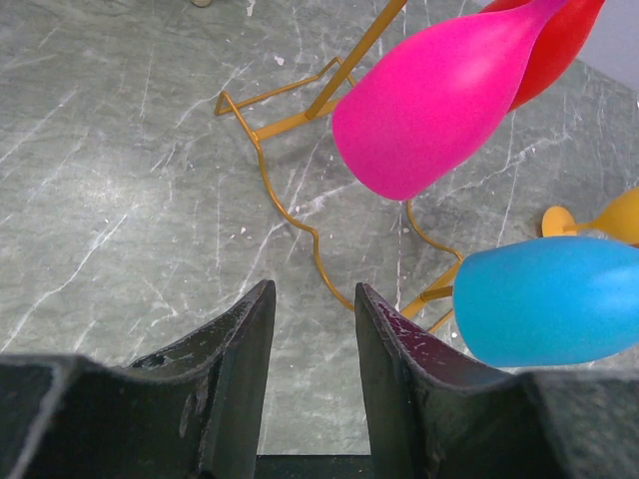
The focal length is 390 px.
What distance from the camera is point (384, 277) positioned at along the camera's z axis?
45.8cm

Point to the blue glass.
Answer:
(549, 299)

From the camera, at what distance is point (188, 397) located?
6.1cm

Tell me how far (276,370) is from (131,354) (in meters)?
0.13

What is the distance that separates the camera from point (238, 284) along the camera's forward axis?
38.7cm

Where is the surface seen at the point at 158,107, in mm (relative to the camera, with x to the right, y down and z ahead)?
(-164, -138, 396)

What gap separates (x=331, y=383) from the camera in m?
0.40

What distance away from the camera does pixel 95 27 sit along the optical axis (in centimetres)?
38.9

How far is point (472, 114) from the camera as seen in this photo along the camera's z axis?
7.76 inches

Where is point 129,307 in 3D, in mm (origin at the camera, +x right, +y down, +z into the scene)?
(-167, 58, 343)

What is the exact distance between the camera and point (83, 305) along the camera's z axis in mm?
329

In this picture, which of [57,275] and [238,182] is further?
[238,182]

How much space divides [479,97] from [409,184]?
6.4 centimetres

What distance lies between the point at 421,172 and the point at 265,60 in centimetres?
31.8

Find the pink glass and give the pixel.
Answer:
[439,100]

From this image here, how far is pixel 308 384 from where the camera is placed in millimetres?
391

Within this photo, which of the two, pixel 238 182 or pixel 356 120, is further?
pixel 238 182

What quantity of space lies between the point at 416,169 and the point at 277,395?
0.26m
